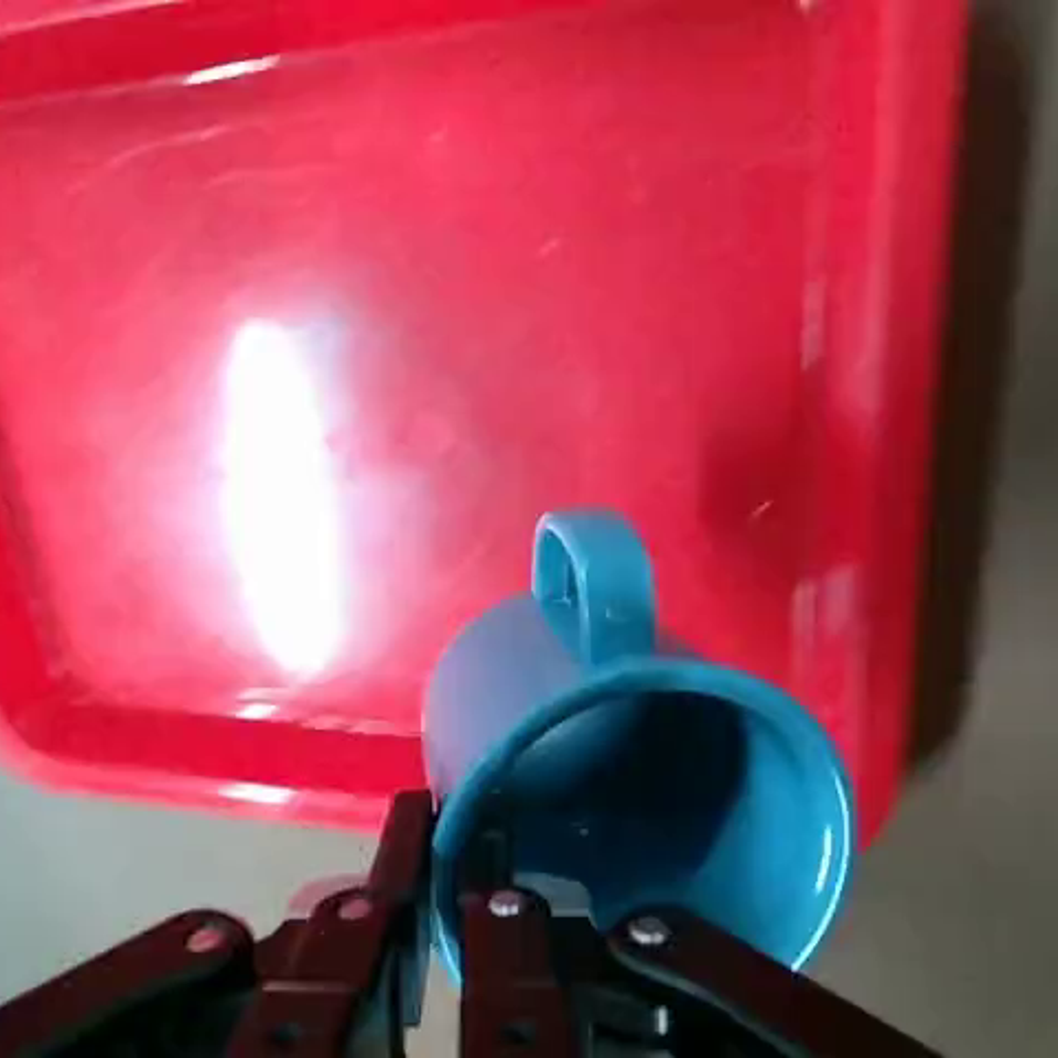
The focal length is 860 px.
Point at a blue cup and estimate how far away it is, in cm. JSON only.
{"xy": [649, 772], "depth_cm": 19.2}
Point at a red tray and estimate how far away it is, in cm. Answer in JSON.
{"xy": [232, 314], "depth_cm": 26.7}
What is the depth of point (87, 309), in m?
0.281
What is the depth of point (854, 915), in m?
0.290
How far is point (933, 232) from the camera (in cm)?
18.1
